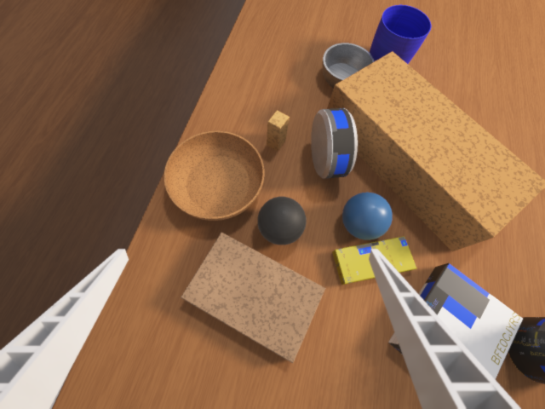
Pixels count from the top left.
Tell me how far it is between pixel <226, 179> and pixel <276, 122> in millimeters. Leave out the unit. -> 97
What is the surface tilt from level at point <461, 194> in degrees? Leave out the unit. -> 0
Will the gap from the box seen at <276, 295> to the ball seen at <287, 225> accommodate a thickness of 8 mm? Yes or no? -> Yes.
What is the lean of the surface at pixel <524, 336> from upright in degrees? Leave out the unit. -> 0
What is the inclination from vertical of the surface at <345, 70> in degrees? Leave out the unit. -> 90
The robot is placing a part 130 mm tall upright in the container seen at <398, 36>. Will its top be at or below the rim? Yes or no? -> No.
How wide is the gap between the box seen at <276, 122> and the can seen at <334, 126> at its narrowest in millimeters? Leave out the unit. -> 33
